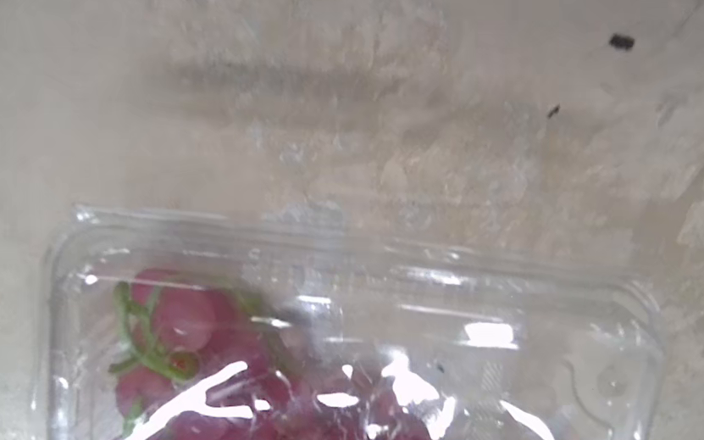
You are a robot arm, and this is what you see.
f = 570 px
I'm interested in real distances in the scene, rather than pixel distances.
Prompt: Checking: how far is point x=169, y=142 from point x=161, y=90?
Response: 1.6 centimeters

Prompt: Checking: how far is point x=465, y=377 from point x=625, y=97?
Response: 11.5 centimeters

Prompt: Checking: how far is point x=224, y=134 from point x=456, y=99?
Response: 8.4 centimeters

